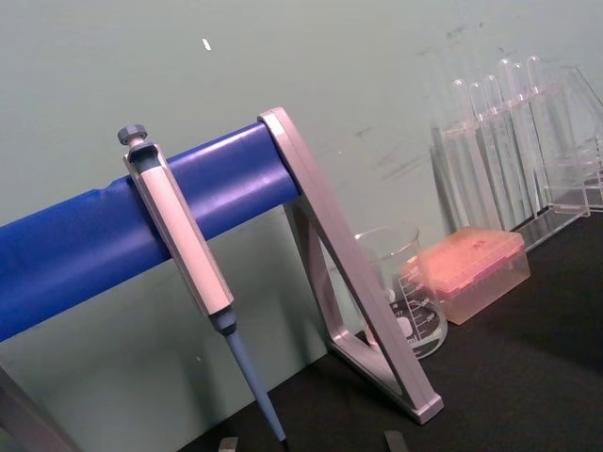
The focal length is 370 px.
The surface at x=264, y=295 and the surface at x=150, y=394 are 16.4 cm apart.
The distance between the lens and the surface at x=237, y=259 is 43.0 cm.
Measured in 3D, the distance from the surface at x=436, y=374 to the surface at x=138, y=44 is 44.8 cm.
The distance from the camera to the surface at x=217, y=246 comes out to 41.8 cm.
The surface at x=138, y=44 lies at roughly 37.8 cm from the camera.
The distance from the surface at x=217, y=246 to the surface at x=237, y=259 is 2.9 cm.
Looking at the surface at x=264, y=295 and the surface at x=436, y=374, the camera sits closer to the surface at x=436, y=374.
